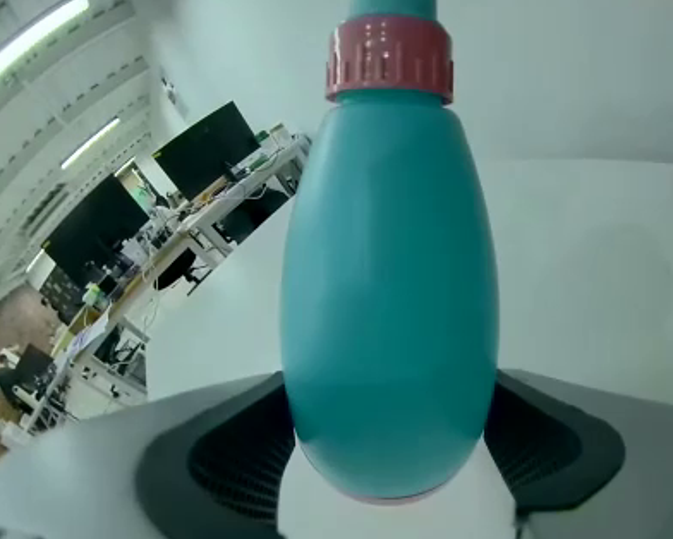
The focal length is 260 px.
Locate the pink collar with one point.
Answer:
[388, 57]

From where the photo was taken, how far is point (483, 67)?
0.672 meters

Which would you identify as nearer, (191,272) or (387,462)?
(387,462)

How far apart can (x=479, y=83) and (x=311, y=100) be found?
1033 millimetres

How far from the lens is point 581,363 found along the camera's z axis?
12.0cm

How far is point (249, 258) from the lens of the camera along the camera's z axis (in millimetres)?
541

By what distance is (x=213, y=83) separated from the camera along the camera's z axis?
1.960 meters

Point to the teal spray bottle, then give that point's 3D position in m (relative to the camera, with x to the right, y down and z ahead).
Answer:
(394,263), at (0.012, -0.001, 0.053)

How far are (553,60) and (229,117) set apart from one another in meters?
1.721

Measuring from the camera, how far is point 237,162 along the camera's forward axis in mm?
1588

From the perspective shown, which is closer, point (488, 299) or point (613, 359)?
point (488, 299)

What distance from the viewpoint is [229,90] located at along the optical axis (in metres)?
1.890

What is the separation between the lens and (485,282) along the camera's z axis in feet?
0.180

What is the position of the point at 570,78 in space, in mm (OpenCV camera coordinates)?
(720, -617, 480)

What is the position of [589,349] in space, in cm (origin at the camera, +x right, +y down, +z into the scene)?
(16.5, 5.9, 12.0)

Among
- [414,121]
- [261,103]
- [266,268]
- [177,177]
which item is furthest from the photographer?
[261,103]

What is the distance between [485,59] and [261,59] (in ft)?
4.611

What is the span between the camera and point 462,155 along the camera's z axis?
2.07 inches

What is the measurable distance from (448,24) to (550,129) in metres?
0.543
